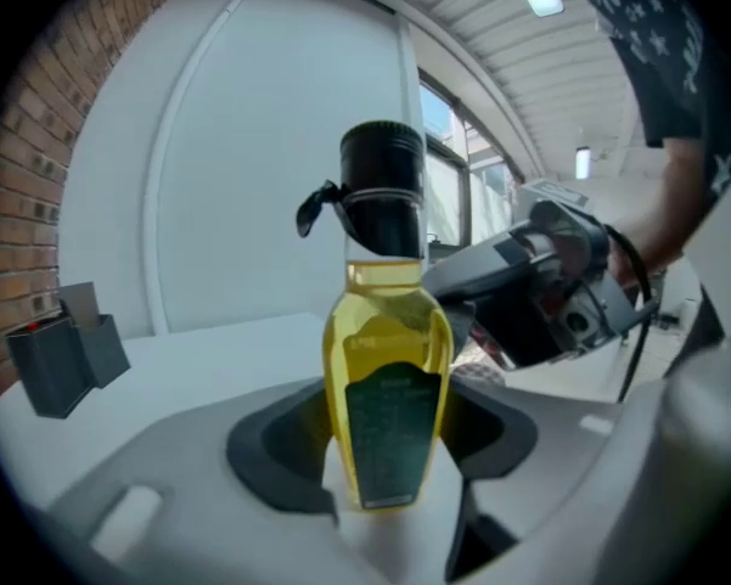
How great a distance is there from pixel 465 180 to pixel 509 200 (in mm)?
1353

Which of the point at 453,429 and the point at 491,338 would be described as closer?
the point at 453,429

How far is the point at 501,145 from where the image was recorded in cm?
160.5

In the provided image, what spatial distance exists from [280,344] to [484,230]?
6.660 feet

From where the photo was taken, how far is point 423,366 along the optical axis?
0.08 meters

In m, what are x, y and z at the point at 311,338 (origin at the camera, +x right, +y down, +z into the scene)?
(-0.111, 0.096, 0.366)

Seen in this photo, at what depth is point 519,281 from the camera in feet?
0.36

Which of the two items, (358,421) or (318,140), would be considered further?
(318,140)

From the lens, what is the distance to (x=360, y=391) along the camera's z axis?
80 mm

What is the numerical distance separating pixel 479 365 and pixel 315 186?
122.8cm

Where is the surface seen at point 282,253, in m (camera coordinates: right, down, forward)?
(-0.237, -0.111, 0.493)

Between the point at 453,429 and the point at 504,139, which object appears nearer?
the point at 453,429

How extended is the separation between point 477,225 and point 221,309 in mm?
1955

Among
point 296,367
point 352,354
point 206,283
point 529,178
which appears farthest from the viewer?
point 529,178

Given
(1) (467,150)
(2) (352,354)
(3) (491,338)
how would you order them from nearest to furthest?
(2) (352,354)
(3) (491,338)
(1) (467,150)

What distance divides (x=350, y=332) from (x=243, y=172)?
575 millimetres

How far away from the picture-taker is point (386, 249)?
0.263ft

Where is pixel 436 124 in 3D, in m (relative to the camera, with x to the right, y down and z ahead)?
(0.535, -1.309, 1.045)

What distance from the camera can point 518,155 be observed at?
1681 millimetres

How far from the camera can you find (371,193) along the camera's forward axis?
0.07 meters

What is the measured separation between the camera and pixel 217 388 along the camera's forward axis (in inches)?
7.79

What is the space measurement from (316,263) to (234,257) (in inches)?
9.27

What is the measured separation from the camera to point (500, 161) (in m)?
1.71
